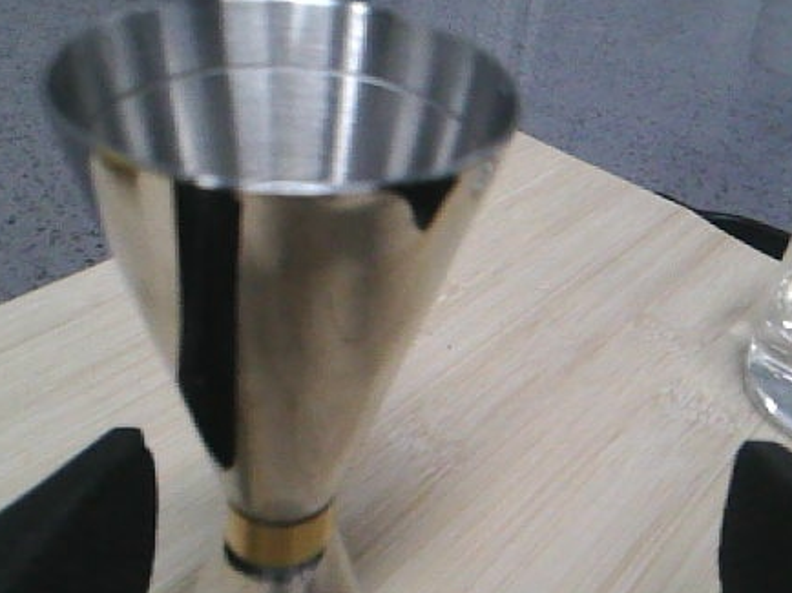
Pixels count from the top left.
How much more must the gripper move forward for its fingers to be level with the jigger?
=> 0.015 m.
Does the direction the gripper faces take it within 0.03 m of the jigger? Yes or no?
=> No.
